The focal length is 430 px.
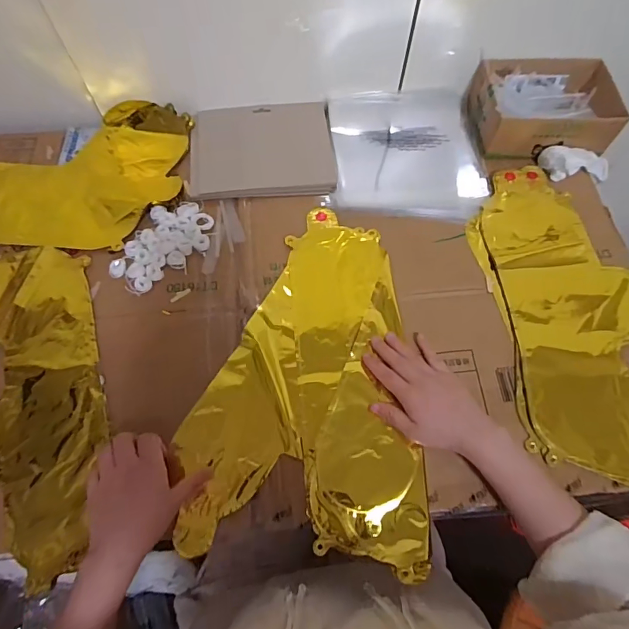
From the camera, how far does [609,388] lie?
1.610ft

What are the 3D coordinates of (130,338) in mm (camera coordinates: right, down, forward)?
(-219, 29, 511)

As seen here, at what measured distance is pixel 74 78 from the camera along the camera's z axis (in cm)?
60.8

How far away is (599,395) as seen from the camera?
48.8 cm

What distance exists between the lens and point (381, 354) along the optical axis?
505 mm

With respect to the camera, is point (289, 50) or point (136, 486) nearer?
point (136, 486)

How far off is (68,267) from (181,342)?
18.3cm

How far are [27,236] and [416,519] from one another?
590 mm

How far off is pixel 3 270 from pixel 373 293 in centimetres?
46.8

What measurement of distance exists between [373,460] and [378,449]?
0.042 feet

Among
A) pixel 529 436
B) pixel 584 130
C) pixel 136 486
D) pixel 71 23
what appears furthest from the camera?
pixel 584 130

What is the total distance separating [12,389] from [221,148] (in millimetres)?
413

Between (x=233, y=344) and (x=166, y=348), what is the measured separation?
0.259ft

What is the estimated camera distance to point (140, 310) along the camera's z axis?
0.526 meters

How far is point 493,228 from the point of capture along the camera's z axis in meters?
0.584

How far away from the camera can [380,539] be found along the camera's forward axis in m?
0.437

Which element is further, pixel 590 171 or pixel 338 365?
pixel 590 171

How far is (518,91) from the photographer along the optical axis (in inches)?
26.04

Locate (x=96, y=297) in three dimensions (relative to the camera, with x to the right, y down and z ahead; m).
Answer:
(-0.270, -0.021, 0.532)

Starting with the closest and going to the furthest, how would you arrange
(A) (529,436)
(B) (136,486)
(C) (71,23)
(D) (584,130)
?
(B) (136,486), (A) (529,436), (C) (71,23), (D) (584,130)

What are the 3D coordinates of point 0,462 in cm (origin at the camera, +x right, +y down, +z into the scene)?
(-33.3, 15.7, 45.5)

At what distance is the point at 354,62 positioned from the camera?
635 mm

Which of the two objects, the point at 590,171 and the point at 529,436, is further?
the point at 590,171
